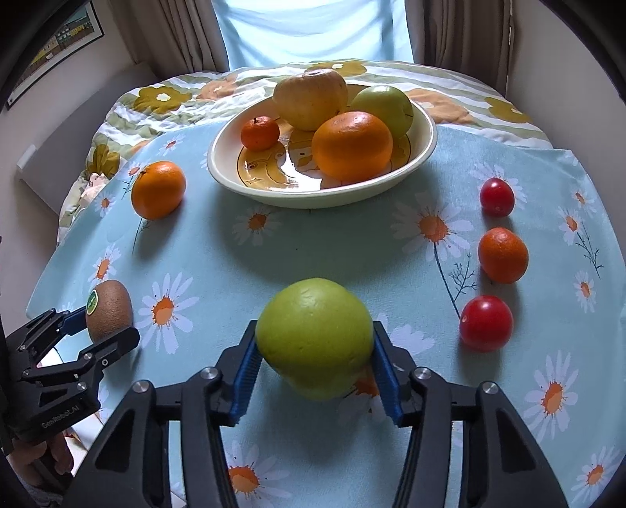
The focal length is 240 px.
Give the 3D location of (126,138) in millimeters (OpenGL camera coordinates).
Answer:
(-822, 565, -694)

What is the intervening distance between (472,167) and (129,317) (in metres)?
0.316

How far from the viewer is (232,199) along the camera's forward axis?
0.641 feet

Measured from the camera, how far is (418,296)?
0.132m

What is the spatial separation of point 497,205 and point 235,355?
0.189 m

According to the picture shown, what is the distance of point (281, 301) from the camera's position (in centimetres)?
9.5

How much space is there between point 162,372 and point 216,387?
0.101m

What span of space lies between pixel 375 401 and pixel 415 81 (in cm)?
98.6

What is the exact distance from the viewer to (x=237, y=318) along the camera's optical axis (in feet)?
0.471

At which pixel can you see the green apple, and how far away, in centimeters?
[315,336], 8.4 centimeters

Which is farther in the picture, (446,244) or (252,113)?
(252,113)

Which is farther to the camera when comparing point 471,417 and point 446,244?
point 446,244

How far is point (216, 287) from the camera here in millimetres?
156

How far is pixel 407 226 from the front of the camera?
0.508ft

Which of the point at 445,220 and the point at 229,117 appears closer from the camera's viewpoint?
the point at 445,220

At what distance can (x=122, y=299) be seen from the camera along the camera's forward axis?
5.40 inches

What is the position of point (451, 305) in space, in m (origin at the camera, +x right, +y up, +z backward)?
(0.081, -0.023, -0.125)

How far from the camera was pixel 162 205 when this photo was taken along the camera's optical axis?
18.2cm

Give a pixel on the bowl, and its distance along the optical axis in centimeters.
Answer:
[424, 156], 13.6 centimeters
